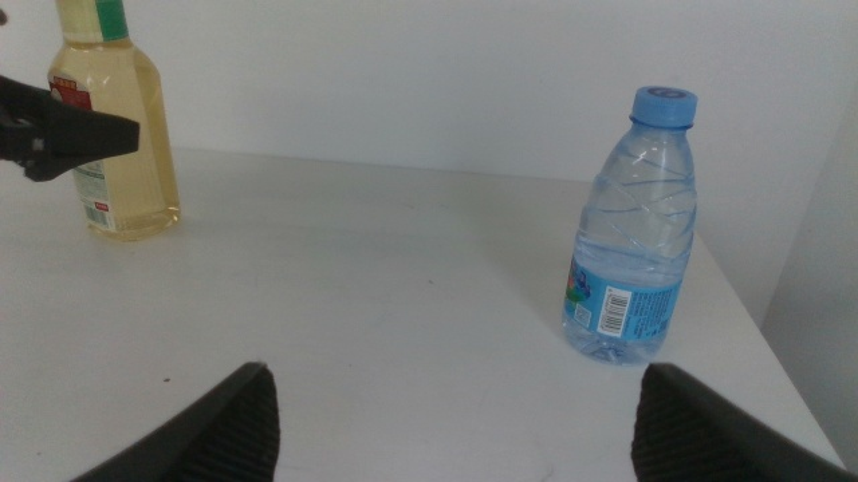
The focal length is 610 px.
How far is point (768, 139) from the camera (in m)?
0.622
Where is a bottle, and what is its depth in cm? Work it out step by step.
Location: (636, 228)
Endpoints: (602, 360), (674, 88)
Span in pixels = √((674 - 602)² + (360 - 88)²) = 281 px
Actual span ≈ 16.8 cm
Depth = focal length · actual span / span in pixels = 610 · 16.8 / 281 = 36.5 cm
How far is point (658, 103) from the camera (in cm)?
31.6
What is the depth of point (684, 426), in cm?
9.8
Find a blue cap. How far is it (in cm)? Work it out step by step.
Location: (665, 105)
Endpoints: (635, 102), (694, 112)
Span in pixels = √((694 - 635)² + (112 - 102)²) = 60 px
Actual span ≈ 3.0 cm
Depth = focal length · actual span / span in pixels = 610 · 3.0 / 60 = 30.5 cm
